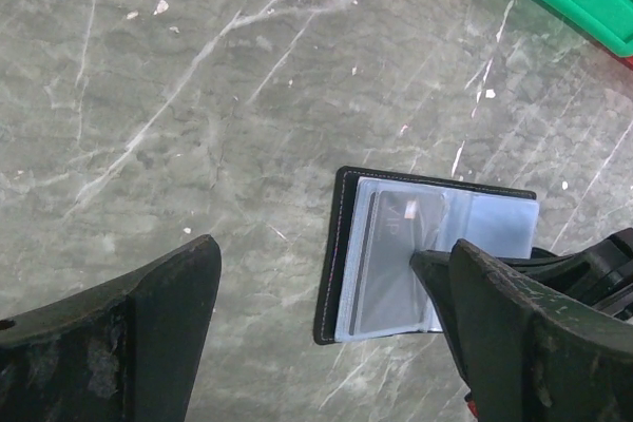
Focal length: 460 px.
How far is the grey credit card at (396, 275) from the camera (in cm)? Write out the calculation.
Actual size ≈ 8.6 cm
Edge pixels: (388, 327), (409, 194)
Size in the image = sqrt((409 - 388)^2 + (327 - 194)^2) = 135 px
Distance from the camera = focal length * actual size / size in the image = 460 * 8.6 / 135 = 29.3 cm
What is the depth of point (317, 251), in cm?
25.8
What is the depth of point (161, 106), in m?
0.205
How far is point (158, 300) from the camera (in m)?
0.102
